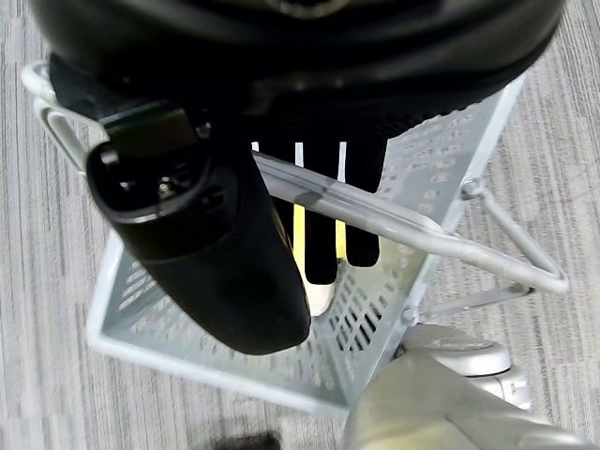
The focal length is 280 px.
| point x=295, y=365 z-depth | 11.5 in |
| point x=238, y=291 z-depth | 2.8 in |
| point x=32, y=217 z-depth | 28.2 in |
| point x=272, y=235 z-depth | 2.9 in |
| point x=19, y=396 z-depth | 26.6 in |
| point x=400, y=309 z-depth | 10.0 in |
